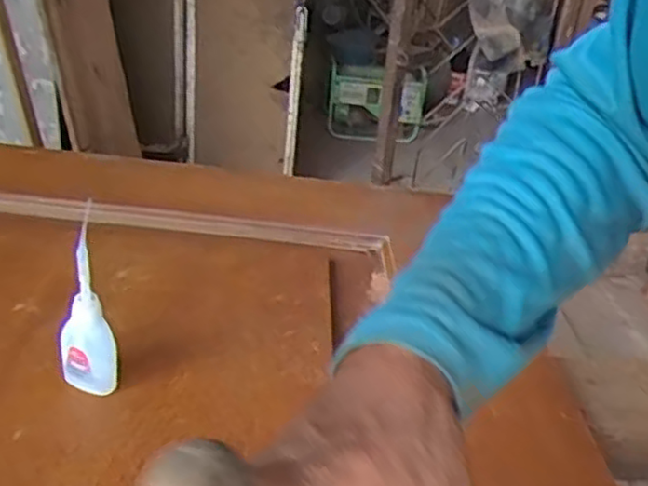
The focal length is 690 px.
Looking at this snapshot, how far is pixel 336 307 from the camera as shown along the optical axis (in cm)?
56.2

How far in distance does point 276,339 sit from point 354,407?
268mm

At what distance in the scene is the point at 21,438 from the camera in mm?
388

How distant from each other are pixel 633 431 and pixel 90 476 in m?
0.384

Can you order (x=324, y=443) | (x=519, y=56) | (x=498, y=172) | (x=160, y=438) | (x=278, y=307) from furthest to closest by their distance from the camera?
(x=519, y=56)
(x=278, y=307)
(x=160, y=438)
(x=498, y=172)
(x=324, y=443)

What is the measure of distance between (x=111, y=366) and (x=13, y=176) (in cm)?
43.6

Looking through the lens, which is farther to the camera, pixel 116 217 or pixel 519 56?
pixel 519 56

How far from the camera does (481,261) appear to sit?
0.950 feet

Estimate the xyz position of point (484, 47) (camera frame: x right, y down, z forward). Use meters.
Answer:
(0.448, -0.547, 1.923)

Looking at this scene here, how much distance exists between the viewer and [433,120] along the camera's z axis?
2138 millimetres

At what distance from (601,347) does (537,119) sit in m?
0.293

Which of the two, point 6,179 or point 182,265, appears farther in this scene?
point 6,179

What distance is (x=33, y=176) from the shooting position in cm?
76.0

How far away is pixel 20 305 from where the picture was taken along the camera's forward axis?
49.4cm

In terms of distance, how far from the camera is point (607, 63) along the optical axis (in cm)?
33.5

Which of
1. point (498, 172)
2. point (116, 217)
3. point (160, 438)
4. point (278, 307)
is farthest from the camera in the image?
point (116, 217)

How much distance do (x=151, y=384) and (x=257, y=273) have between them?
6.18 inches

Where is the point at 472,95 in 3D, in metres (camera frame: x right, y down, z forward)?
(0.455, -0.452, 2.114)

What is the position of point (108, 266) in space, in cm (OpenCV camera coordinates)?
(-17.4, 1.9, 55.5)

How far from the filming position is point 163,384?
0.437 m

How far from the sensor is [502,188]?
1.065ft

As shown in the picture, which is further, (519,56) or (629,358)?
(519,56)
